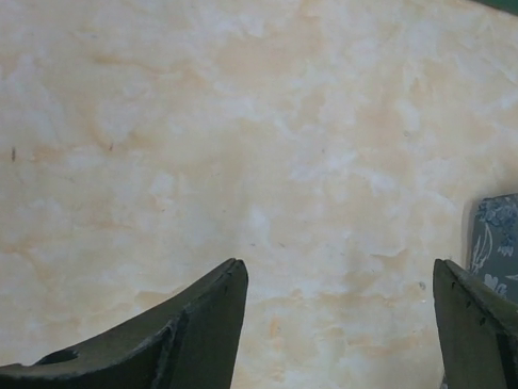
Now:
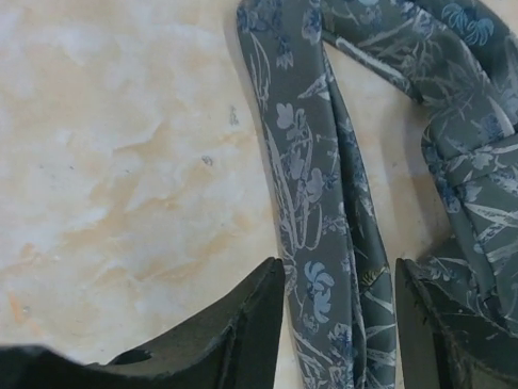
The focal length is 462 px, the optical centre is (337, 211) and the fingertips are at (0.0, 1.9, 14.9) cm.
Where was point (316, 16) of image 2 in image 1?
out of view
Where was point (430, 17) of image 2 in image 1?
out of view
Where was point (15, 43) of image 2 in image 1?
[346, 170]
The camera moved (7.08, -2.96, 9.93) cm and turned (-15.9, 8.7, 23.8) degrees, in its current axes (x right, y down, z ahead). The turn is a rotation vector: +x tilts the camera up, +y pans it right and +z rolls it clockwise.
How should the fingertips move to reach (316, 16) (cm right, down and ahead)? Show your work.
In image 1: out of view, so can't triangulate
Depth by eye ≈ 19.4 cm
Right of the camera = (x − centre x) × depth ÷ focal length = (316 − 337) × 19.4 ÷ 462 = -0.9 cm
Down from the camera = (y − centre y) × depth ÷ focal length = (16 − 211) × 19.4 ÷ 462 = -8.2 cm
Offset = (right, down, depth) − fingertips = (-0.9, -8.2, 19.4) − (0.0, 1.9, 14.9) = (-0.9, -10.1, 4.5) cm
Is that point where the fingertips would close? no
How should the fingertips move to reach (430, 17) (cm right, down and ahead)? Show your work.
In image 1: out of view, so can't triangulate
Depth by eye ≈ 22.5 cm
Right of the camera = (x − centre x) × depth ÷ focal length = (430 − 337) × 22.5 ÷ 462 = 4.5 cm
Down from the camera = (y − centre y) × depth ÷ focal length = (17 − 211) × 22.5 ÷ 462 = -9.4 cm
Offset = (right, down, depth) − fingertips = (4.5, -9.4, 22.5) − (0.0, 1.9, 14.9) = (4.5, -11.3, 7.6) cm
Is that point where the fingertips would close? no
